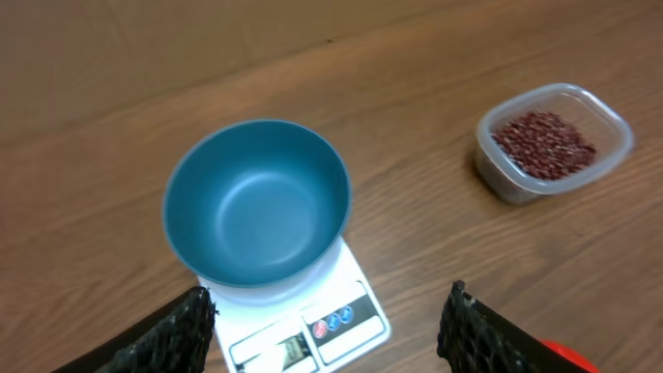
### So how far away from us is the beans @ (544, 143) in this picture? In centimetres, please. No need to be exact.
40 centimetres

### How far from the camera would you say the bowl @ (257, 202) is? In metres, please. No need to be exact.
0.37 metres

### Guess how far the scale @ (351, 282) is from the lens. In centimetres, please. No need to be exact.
34 centimetres

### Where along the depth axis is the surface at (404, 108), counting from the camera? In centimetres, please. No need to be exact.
49 centimetres

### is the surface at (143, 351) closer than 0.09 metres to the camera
yes

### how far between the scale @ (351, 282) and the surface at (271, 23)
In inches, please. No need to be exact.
15 inches

